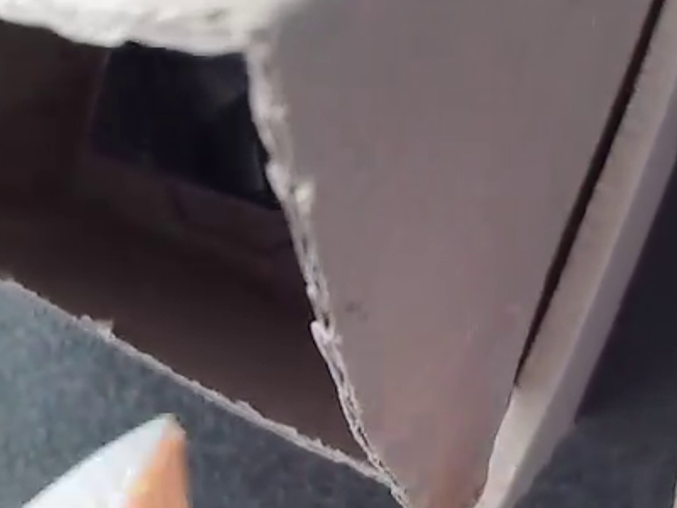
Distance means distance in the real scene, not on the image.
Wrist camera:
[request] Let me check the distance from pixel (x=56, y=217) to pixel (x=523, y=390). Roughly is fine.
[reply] 150 mm.
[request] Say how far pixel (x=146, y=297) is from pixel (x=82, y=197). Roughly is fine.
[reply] 78 mm.
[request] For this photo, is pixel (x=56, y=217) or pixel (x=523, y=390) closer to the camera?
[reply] Pixel (x=523, y=390).
